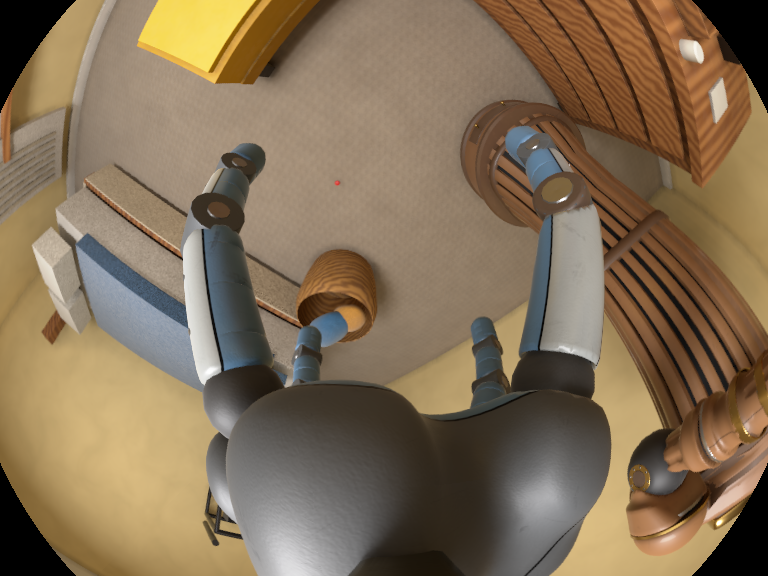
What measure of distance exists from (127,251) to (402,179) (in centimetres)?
157.1

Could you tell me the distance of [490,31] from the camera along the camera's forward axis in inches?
25.89

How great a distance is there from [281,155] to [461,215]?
1017mm

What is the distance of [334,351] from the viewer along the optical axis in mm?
2194

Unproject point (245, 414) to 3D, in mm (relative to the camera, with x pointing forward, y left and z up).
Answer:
(35, 23, -21)

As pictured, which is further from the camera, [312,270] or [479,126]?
[312,270]

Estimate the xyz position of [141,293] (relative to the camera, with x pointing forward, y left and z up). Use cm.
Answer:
(85.5, 120.5, -2.7)

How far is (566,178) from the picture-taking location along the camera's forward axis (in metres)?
0.065

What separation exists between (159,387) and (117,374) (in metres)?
0.407

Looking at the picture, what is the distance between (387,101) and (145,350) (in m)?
2.135

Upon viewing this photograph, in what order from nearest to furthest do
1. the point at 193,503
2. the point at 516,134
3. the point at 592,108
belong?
the point at 516,134 < the point at 592,108 < the point at 193,503

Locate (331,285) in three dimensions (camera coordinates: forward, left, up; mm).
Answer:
(1212, 254, 12)

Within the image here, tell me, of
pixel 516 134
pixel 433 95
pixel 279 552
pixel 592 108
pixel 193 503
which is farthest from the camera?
pixel 193 503

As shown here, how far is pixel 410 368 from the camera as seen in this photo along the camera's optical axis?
7.866 ft

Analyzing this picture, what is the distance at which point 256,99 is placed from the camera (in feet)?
2.888

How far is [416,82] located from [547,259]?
1.228 meters

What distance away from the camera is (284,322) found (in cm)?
146.0

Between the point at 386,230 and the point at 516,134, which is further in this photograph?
the point at 386,230

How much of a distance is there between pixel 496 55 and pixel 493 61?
0.039 meters

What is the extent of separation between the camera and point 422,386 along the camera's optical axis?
7.272 feet

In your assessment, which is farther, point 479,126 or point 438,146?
point 438,146

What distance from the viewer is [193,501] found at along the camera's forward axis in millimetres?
1025

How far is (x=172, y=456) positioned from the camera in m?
1.145
